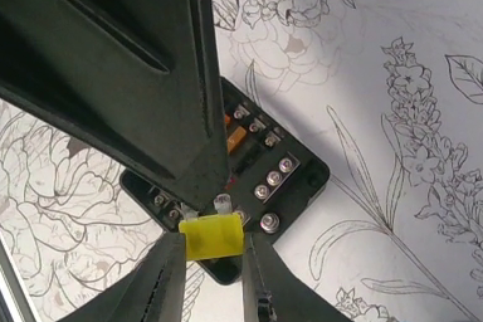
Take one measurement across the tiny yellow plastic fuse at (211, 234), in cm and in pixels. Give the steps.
Real size ≈ 1.3 cm
Opposite edges: (209, 215), (215, 256)
Size in pixels = √((215 - 209)² + (256 - 215)²) = 41 px
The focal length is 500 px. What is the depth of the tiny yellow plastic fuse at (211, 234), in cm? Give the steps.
Distance = focal length × real size / size in pixels = 500 × 1.3 / 41 = 15.9 cm
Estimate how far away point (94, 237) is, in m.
0.312
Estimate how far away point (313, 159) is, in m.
0.270
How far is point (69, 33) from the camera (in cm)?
10.0
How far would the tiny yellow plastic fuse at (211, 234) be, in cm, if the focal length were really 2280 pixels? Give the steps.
Distance = focal length × real size / size in pixels = 2280 × 1.3 / 41 = 72.3 cm
